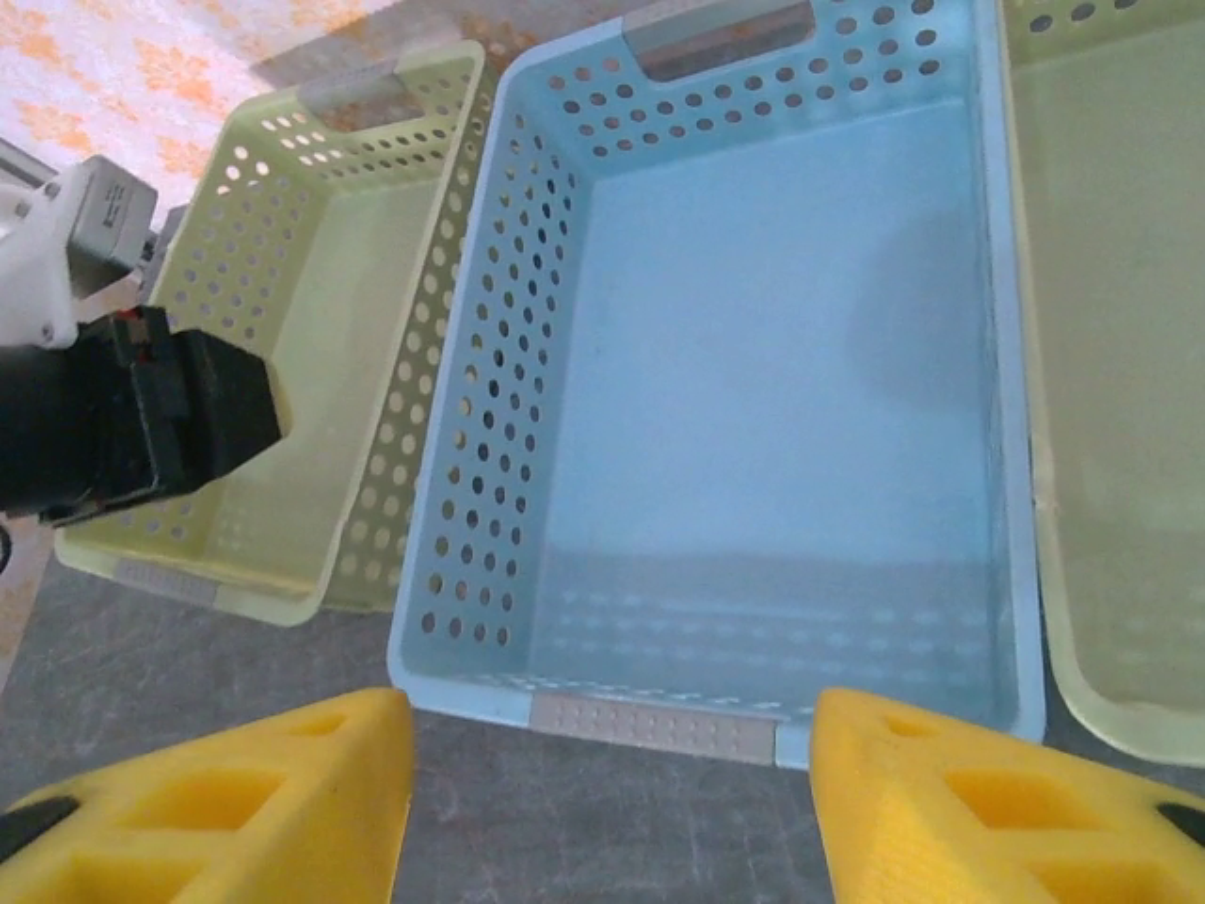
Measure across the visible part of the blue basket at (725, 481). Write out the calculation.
True size: about 20.7 cm
Edges: (438, 392), (1021, 376)
Size in the image = sqrt((1021 - 438)^2 + (392 - 376)^2) = 583 px
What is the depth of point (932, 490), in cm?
27.9
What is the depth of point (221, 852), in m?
0.057
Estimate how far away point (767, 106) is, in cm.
34.7
